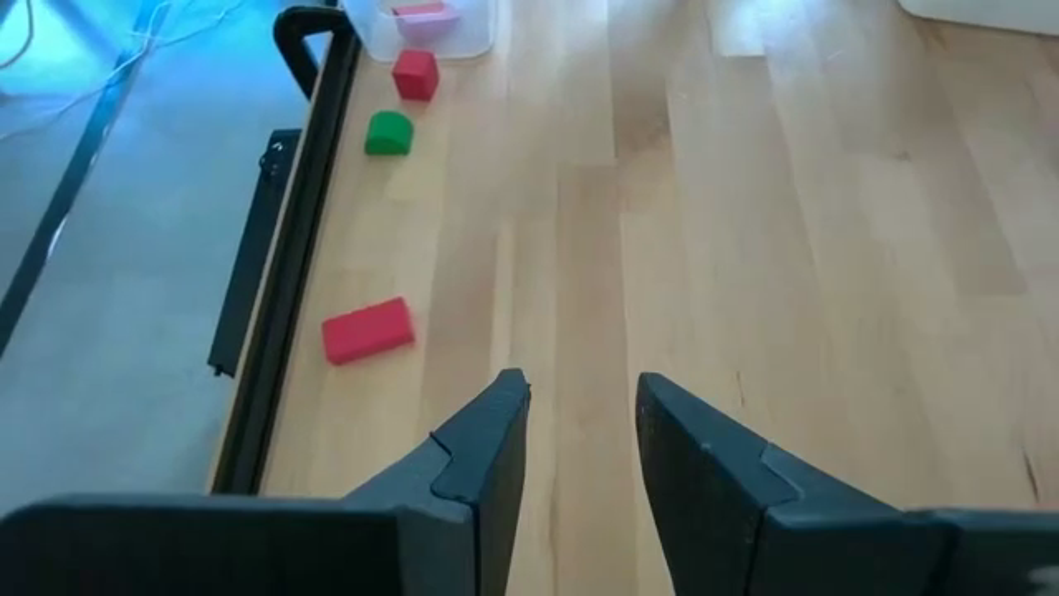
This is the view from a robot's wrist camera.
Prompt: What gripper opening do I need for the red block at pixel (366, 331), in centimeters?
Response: Looks like 3.2cm.

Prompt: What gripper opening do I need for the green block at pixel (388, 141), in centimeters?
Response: Looks like 3.7cm.

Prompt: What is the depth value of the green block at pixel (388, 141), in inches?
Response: I'd estimate 17.8in.

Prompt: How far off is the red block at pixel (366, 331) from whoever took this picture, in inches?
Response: Looks like 14.8in.

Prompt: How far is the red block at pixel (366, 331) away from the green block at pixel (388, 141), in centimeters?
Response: I get 17.5cm.

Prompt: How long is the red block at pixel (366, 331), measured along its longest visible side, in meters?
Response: I make the red block at pixel (366, 331) about 0.061m.

